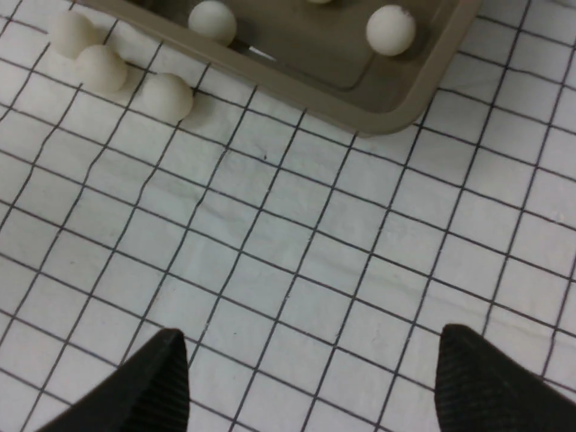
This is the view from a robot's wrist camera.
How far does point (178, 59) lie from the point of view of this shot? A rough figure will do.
484 millimeters
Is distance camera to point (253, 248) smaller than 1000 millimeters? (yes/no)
Yes
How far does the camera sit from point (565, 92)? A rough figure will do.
456 millimeters
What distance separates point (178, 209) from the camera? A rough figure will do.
444 millimeters
